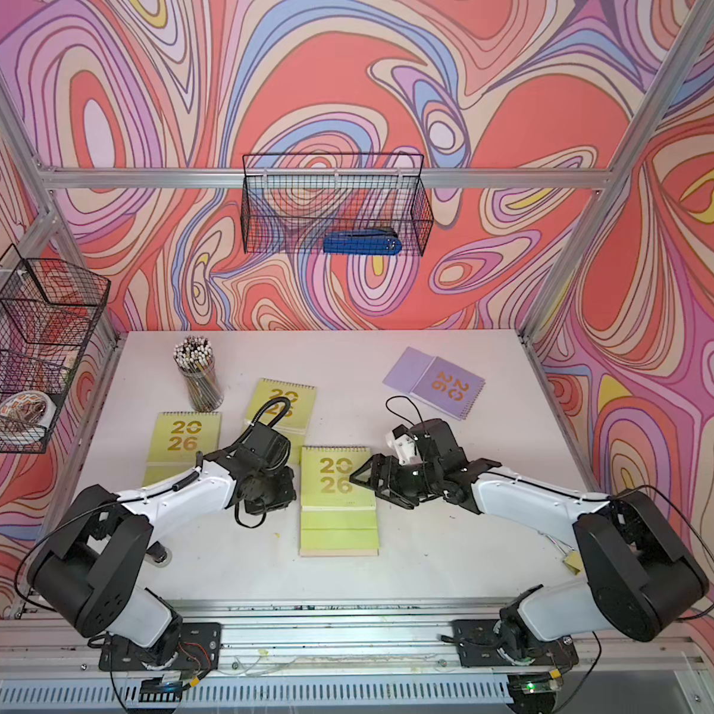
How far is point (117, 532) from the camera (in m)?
0.447
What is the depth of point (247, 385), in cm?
111.4
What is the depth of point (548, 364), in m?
1.196
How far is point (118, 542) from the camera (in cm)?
44.5
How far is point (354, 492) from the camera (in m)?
0.894
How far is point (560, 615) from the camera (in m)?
0.574
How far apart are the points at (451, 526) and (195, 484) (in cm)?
57.2
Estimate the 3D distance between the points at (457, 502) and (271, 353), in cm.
71.5
